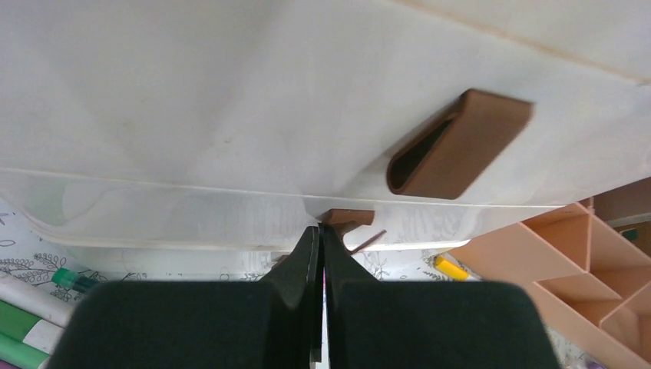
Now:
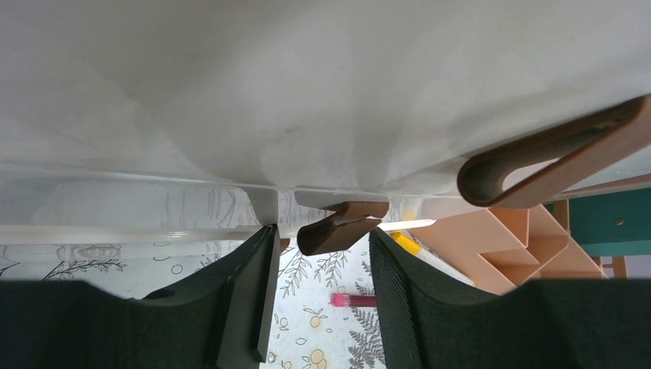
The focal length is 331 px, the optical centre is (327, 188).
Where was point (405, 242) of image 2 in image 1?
[448, 268]
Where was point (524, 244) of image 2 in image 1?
[584, 269]
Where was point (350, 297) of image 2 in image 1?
hidden
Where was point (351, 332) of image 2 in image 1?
hidden
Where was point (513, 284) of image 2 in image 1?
[592, 324]
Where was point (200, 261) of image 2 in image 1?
[244, 272]
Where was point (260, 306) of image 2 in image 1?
on the gripper
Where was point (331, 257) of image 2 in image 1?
hidden
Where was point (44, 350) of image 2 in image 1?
on the gripper
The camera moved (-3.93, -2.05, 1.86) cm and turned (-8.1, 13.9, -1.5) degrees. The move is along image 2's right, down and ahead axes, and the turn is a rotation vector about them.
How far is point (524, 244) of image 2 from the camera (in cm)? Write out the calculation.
In image 1: (584, 269)
Lens distortion: small
With the camera's turn undone = (584, 269) rotated by (8.1, -13.9, 1.5) degrees = (469, 218)
Shift in x = 469 - 524 = -55 px
Pixels from centre = 469 - 327 = 142 px
Depth = (focal length * move right - pixels from centre * move ahead) / shift = (331 * (-3.93) - 142 * 1.86) / (-55) = (-1300.83 - 264.12) / (-55) = -1564.95 / (-55) = 28.5 cm
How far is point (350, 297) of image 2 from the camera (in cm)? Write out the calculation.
In image 1: hidden, so can't triangulate
Estimated depth ≈ 26.4 cm
